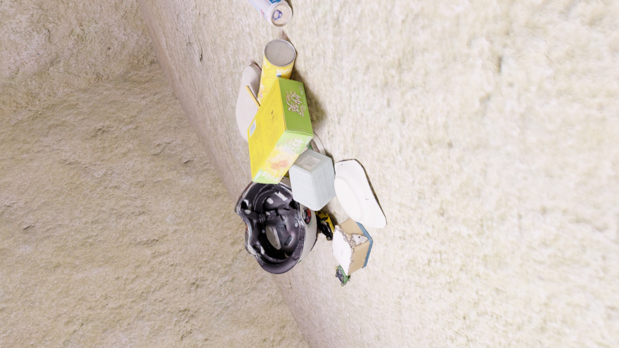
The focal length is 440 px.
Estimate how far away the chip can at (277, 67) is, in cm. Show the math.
Edges: (269, 41), (259, 104)
Physical size across the view: about 15.1 cm
Size in the image = sqrt((269 - 259)^2 + (104 - 41)^2) = 64 px
Depth = focal length * physical size / size in the image = 440 * 15.1 / 64 = 103.8 cm
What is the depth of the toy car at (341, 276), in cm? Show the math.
Edges: (335, 266), (348, 280)
Physical size across the view: about 5.6 cm
Size in the image = sqrt((348 - 335)^2 + (280 - 266)^2) = 19 px
Depth = focal length * physical size / size in the image = 440 * 5.6 / 19 = 129.7 cm
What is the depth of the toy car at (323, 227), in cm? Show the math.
Edges: (322, 210), (327, 240)
Physical size across the view: about 8.5 cm
Size in the image = sqrt((327 - 322)^2 + (240 - 210)^2) = 30 px
Depth = focal length * physical size / size in the image = 440 * 8.5 / 30 = 124.7 cm
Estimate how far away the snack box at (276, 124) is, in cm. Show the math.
Edges: (303, 83), (254, 182)
Physical size across the view: about 25.4 cm
Size in the image = sqrt((303 - 254)^2 + (182 - 83)^2) = 110 px
Depth = focal length * physical size / size in the image = 440 * 25.4 / 110 = 101.6 cm
